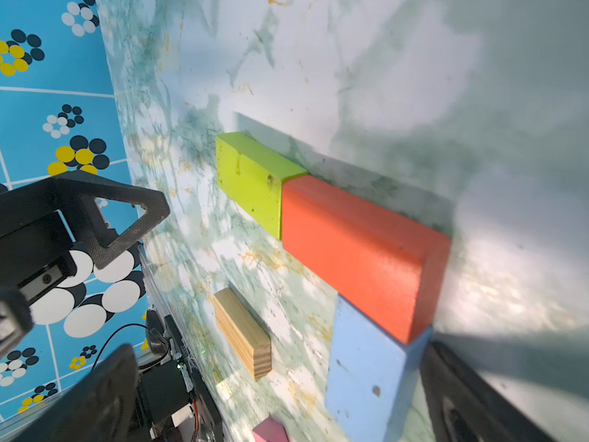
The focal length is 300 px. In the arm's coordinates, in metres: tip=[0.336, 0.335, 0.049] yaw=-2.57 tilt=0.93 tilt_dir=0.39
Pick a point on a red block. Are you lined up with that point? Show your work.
Red block: at (270, 435)
Going straight down, the gripper lands at: (354, 308)
Gap right in the image ~ -0.055 m
Gap up in the image ~ -0.130 m
Image right, in the arm's axes = (cos(yaw), sin(yaw)) = (cos(-2.57), sin(-2.57)) = (-0.841, -0.541)
Image up, in the arm's axes = (-sin(yaw), cos(yaw)) = (0.541, -0.841)
Move = gap right * image right + gap up * image up = -0.055 * (-0.841, -0.541) + (-0.130) * (0.541, -0.841) = (-0.024, 0.139) m
Target = tip + move = (0.336, 0.335) + (-0.024, 0.139) = (0.312, 0.474) m
Length of the move = sqrt((-0.024)**2 + 0.139**2) = 0.141 m
Lined up (within 0.02 m)? 0.141 >= 0.02, so no
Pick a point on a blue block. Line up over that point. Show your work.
Blue block: at (373, 369)
Going straight down, the gripper lands at: (354, 308)
Gap right in the image ~ 0.020 m
Gap up in the image ~ -0.002 m
Image right, in the arm's axes = (cos(yaw), sin(yaw)) = (cos(-2.57), sin(-2.57)) = (-0.841, -0.541)
Image up, in the arm's axes = (-sin(yaw), cos(yaw)) = (0.541, -0.841)
Move = gap right * image right + gap up * image up = 0.020 * (-0.841, -0.541) + (-0.002) * (0.541, -0.841) = (-0.018, -0.009) m
Target = tip + move = (0.336, 0.335) + (-0.018, -0.009) = (0.318, 0.326) m
Length of the move = sqrt((-0.018)**2 + (-0.009)**2) = 0.02012 m
Lined up before moving (within 0.02 m)? 0.02012 >= 0.02, so no
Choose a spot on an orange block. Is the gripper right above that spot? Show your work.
Orange block: at (379, 256)
Going straight down, the gripper lands at: (354, 308)
Gap right in the image ~ 0.018 m
Gap up in the image ~ 0.036 m
Image right, in the arm's axes = (cos(yaw), sin(yaw)) = (cos(-2.57), sin(-2.57)) = (-0.841, -0.541)
Image up, in the arm's axes = (-sin(yaw), cos(yaw)) = (0.541, -0.841)
Move = gap right * image right + gap up * image up = 0.018 * (-0.841, -0.541) + 0.036 * (0.541, -0.841) = (0.004, -0.040) m
Target = tip + move = (0.336, 0.335) + (0.004, -0.040) = (0.340, 0.295) m
Length of the move = sqrt(0.004**2 + (-0.040)**2) = 0.040 m
Lined up (within 0.02 m)? 0.040 >= 0.02, so no
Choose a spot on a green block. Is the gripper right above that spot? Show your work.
Green block: at (255, 171)
Going straight down, the gripper lands at: (354, 308)
Gap right in the image ~ -0.045 m
Gap up in the image ~ 0.045 m
Image right, in the arm's axes = (cos(yaw), sin(yaw)) = (cos(-2.57), sin(-2.57)) = (-0.841, -0.541)
Image up, in the arm's axes = (-sin(yaw), cos(yaw)) = (0.541, -0.841)
Move = gap right * image right + gap up * image up = -0.045 * (-0.841, -0.541) + 0.045 * (0.541, -0.841) = (0.062, -0.013) m
Target = tip + move = (0.336, 0.335) + (0.062, -0.013) = (0.398, 0.322) m
Length of the move = sqrt(0.062**2 + (-0.013)**2) = 0.063 m
Lined up (within 0.02 m)? 0.063 >= 0.02, so no
